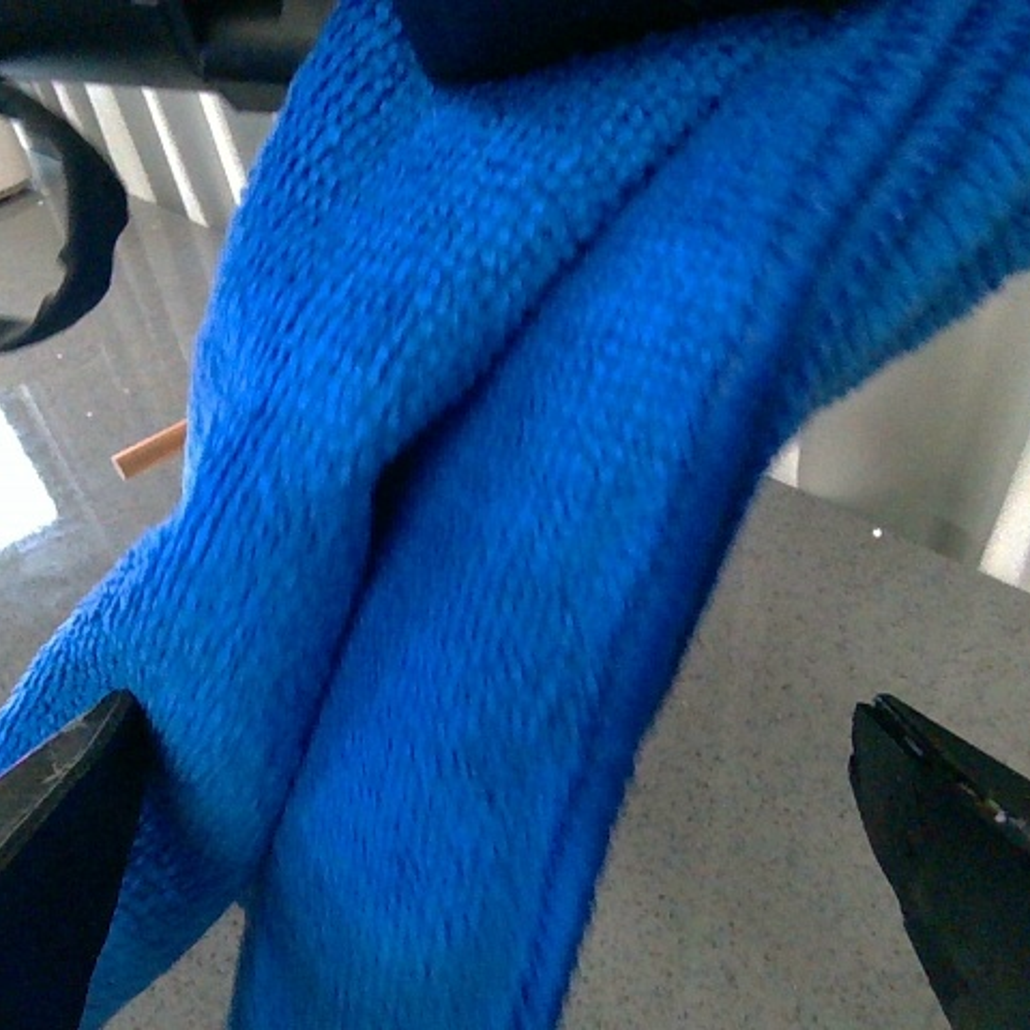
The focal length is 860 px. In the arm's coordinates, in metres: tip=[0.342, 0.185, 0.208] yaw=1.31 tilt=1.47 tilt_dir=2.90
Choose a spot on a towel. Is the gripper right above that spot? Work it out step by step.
Towel: at (541, 473)
Spot straight below the gripper: (476, 716)
Offset right in the image ≈ 0.010 m
Offset up in the image ≈ -0.006 m (measured in the arm's xy plane; from this camera angle, the point appears above the landing spot)
Image right, in the arm's axes = (cos(yaw), sin(yaw)) = (cos(1.31), sin(1.31)) = (0.258, 0.966)
Image up, in the arm's axes = (-sin(yaw), cos(yaw)) = (-0.966, 0.258)
Move = offset right × image right + offset up × image up = 0.010 × (0.258, 0.966) + (-0.006) × (-0.966, 0.258) = (0.008, 0.008) m
Goal = tip + move = (0.342, 0.185) + (0.008, 0.008) = (0.350, 0.193) m
Distance to move = √(0.008² + 0.008²) = 0.011 m
Lined up (within 0.02 m)? 0.011 < 0.02, so yes
